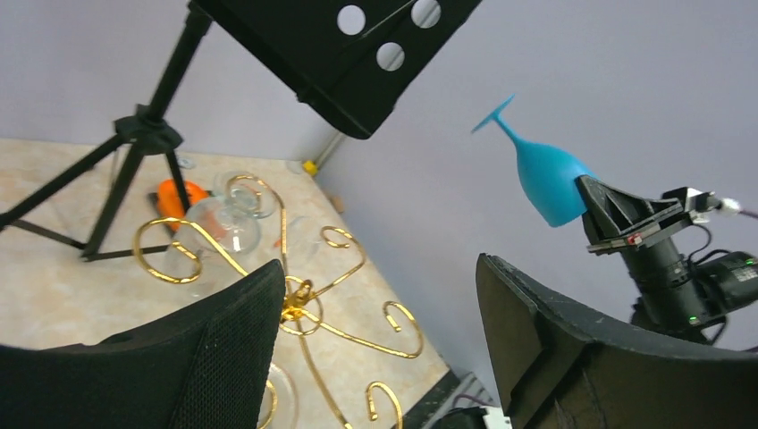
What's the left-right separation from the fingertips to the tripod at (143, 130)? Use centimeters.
Left 26.0 cm
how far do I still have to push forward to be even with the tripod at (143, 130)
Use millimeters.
Around 252 mm
